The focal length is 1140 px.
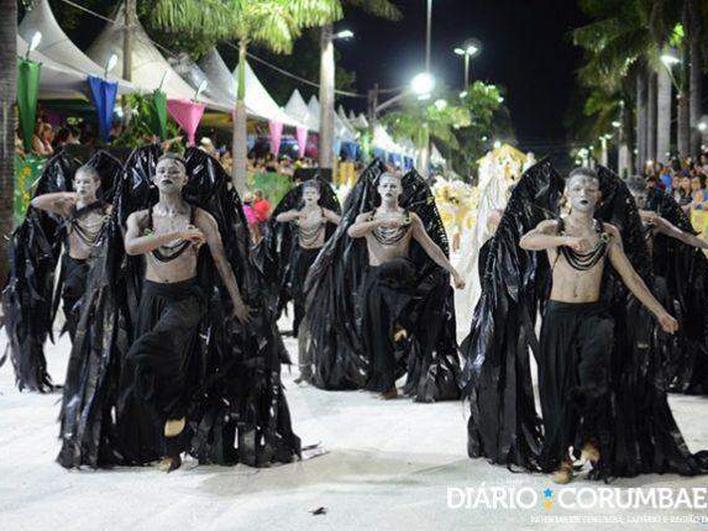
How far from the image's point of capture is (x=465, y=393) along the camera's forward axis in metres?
7.24

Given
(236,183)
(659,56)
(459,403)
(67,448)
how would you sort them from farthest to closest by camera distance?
(659,56) > (236,183) > (459,403) > (67,448)

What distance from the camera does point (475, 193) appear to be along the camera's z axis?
21437 millimetres

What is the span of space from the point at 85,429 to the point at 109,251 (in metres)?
1.10

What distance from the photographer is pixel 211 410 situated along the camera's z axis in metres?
7.01

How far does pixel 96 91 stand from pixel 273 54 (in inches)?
1240

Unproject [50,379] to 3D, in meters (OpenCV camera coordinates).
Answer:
(-2.66, 1.00, 9.87)

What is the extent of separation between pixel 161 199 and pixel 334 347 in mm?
3574

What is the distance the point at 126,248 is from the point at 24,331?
3.47 meters

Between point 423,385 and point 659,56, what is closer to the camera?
point 423,385

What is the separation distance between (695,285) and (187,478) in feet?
18.9

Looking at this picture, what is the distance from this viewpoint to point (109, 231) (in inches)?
278

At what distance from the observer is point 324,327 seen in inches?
404

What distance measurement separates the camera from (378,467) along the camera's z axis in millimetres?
6963

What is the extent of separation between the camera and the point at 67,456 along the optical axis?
680 cm

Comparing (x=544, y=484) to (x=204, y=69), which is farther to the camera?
(x=204, y=69)

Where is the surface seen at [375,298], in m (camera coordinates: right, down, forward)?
(0.18, 0.28, 9.82)

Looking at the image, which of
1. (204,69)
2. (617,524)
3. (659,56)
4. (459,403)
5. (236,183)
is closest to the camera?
(617,524)

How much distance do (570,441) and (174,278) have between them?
2558mm

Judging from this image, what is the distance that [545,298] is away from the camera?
23.6 feet

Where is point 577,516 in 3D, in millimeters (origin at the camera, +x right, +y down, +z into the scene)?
(1143, 1285, 5838)

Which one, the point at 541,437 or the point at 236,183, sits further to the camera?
the point at 236,183

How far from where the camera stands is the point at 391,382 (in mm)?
9722
